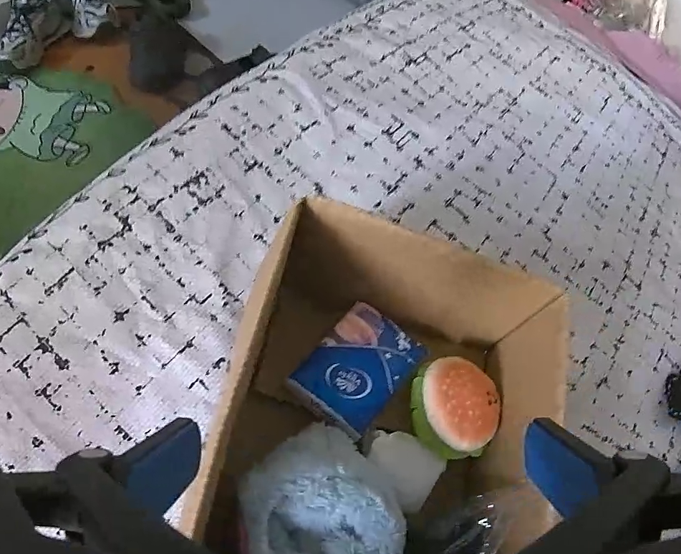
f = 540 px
* **depth to point (173, 335):** 30.3 cm
* **depth to point (312, 302):** 33.1 cm
* **depth to point (190, 5):** 119.6 cm
* **depth to point (424, 41):** 51.6 cm
* **depth to point (540, 322):** 28.6 cm
* **depth to point (398, 7):** 54.3 cm
* **camera range to point (515, 259):** 40.7 cm
* **real distance point (424, 41) to point (398, 7):** 6.6 cm
